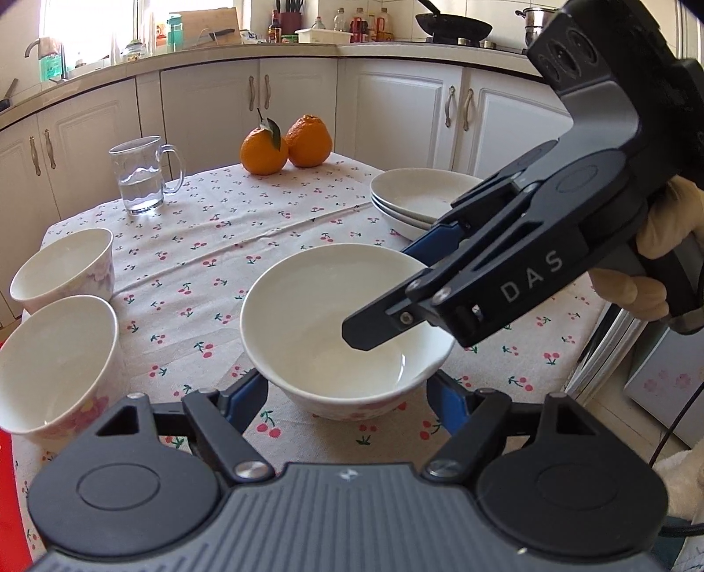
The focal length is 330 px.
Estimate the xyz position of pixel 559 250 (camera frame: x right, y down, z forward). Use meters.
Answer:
(0.058, -0.013, 0.076)

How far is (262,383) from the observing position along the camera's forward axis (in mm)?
132

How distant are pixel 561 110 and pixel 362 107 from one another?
818 millimetres

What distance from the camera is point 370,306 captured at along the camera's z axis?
0.439ft

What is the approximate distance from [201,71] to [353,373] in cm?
120.8

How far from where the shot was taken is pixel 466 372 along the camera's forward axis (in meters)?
0.21

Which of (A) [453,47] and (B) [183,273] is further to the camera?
(A) [453,47]

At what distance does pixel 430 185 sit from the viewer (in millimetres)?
415

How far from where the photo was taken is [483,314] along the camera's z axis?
0.09 m

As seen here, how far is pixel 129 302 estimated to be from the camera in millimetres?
243

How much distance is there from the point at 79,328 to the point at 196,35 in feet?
5.20

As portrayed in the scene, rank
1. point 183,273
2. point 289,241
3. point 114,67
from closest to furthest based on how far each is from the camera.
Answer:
point 183,273, point 289,241, point 114,67

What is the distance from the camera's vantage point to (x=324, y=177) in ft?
1.65

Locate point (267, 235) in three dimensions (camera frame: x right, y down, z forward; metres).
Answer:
(-0.087, -0.065, 0.339)

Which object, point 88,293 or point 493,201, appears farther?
point 88,293

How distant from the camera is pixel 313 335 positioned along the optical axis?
0.613 ft

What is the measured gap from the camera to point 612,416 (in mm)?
732

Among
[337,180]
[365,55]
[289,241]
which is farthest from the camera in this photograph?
[365,55]

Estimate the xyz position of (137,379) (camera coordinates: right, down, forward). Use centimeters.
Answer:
(-14.5, 5.7, 18.6)

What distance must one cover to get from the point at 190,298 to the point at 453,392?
0.737 ft

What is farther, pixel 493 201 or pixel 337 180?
pixel 337 180

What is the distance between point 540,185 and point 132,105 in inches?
47.55

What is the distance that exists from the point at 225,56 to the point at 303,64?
0.35 m
